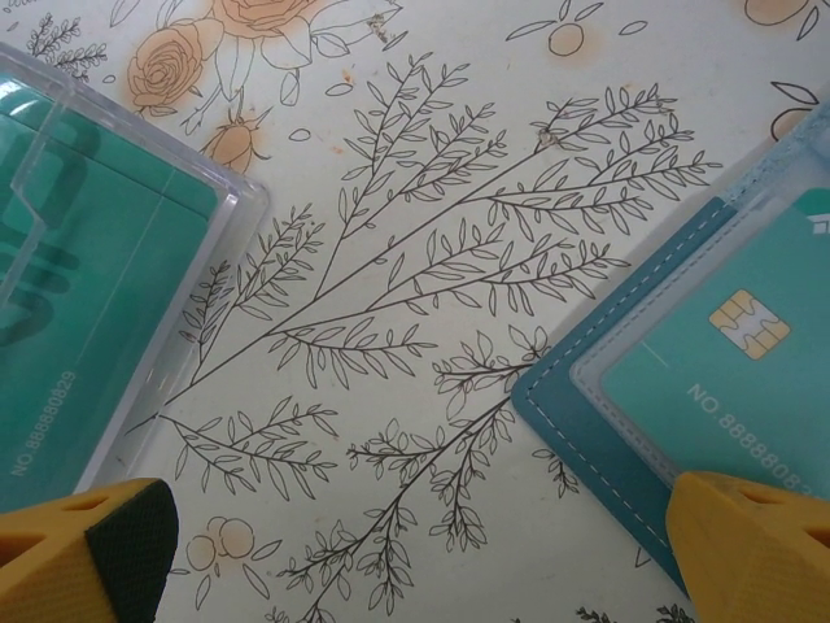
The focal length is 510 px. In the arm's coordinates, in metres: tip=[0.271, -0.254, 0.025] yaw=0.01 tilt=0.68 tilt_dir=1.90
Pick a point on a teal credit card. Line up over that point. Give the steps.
Teal credit card: pixel (724, 386)
Where the gripper would land: (441, 488)
Error right in the image ≈ 0.055 m
Error up in the image ≈ 0.019 m
Image right, in the arm's axes = (cos(yaw), sin(yaw)) = (cos(0.01), sin(0.01)) = (1.000, 0.010)
Image up, in the arm's axes = (-sin(yaw), cos(yaw)) = (-0.010, 1.000)
Move = error right × image right + error up × image up = 0.055 × (1.000, 0.010) + 0.019 × (-0.010, 1.000) = (0.055, 0.020) m
New position = tip + move = (0.271, -0.254) + (0.055, 0.020) = (0.326, -0.234) m
Distance to move = √(0.055² + 0.020²) = 0.059 m
Lined up before the move (within 0.02 m)? 0.059 ≥ 0.02, so no
